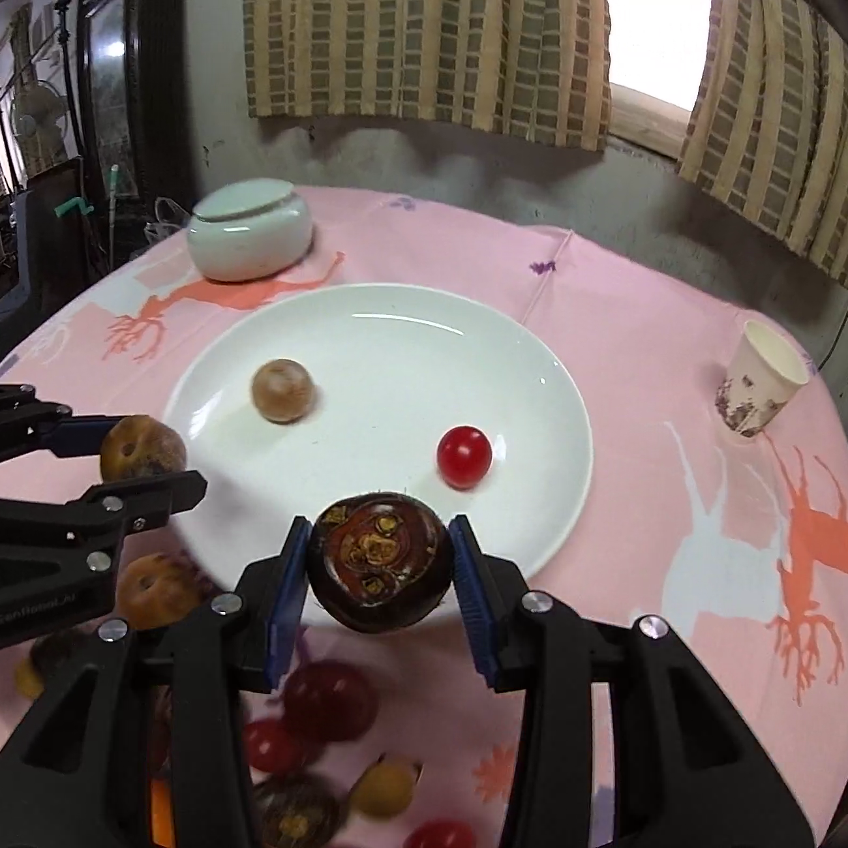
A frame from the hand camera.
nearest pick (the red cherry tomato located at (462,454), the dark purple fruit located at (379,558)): the dark purple fruit
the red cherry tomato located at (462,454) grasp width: 1.2 inches
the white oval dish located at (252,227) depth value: 13.3 inches
